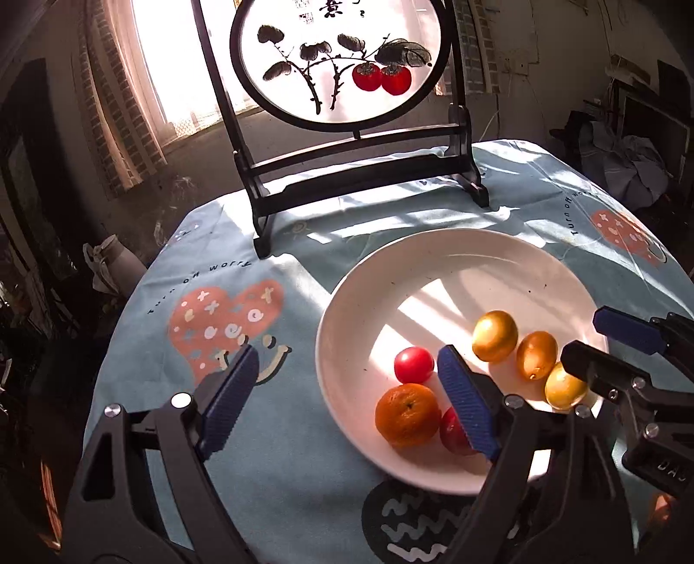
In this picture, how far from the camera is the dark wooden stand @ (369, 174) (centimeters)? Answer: The depth is 39.3 centimeters.
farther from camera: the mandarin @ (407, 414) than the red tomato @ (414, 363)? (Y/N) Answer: N
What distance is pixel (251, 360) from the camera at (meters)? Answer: I'd say 0.106 meters.
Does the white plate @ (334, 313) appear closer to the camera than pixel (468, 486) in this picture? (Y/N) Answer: N
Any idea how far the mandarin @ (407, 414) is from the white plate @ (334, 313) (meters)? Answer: Close to 0.112 meters.
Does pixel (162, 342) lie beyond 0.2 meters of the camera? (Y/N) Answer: Y
